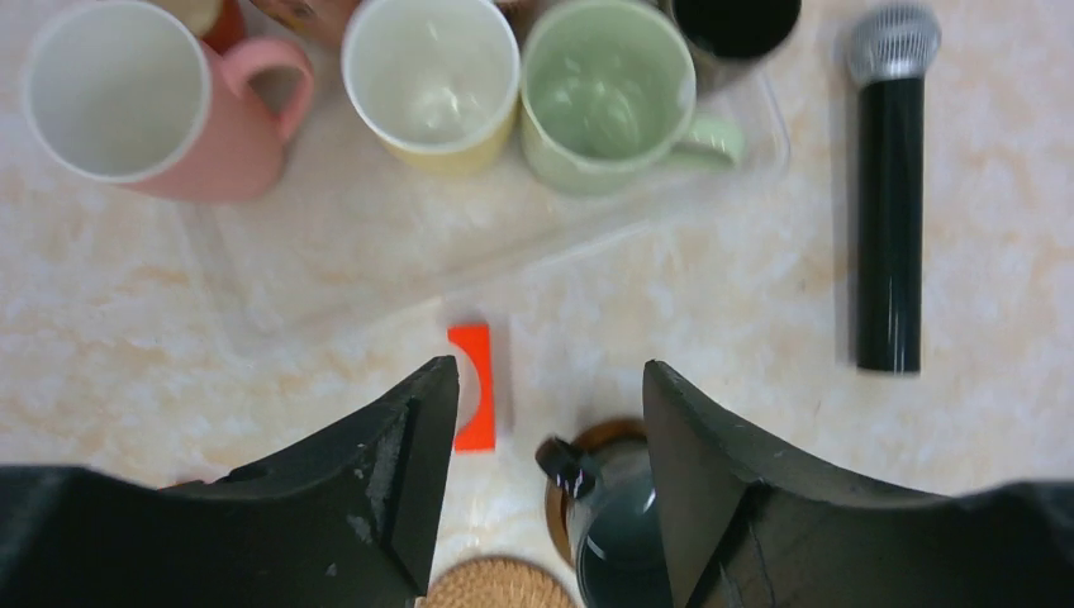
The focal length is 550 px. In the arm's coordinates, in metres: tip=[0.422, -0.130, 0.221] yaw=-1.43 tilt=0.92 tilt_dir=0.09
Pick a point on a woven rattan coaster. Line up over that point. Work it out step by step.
Woven rattan coaster: at (494, 582)
Going straight down, the gripper lands at: (522, 349)
Gap right in the image ≈ -0.017 m
Gap up in the image ≈ -0.146 m
Image right, in the arm's axes = (cos(yaw), sin(yaw)) = (cos(-1.43), sin(-1.43)) = (0.140, -0.990)
Image up, in the arm's axes = (-sin(yaw), cos(yaw)) = (0.990, 0.140)
Move = gap right · image right + gap up · image up = -0.017 · (0.140, -0.990) + (-0.146) · (0.990, 0.140) = (-0.147, -0.004) m
New position = tip + move = (0.422, -0.130) + (-0.147, -0.004) = (0.275, -0.134) m
Distance to move = √((-0.147)² + (-0.004)²) = 0.147 m
Lined up before moving (within 0.02 m)? 0.147 ≥ 0.02, so no
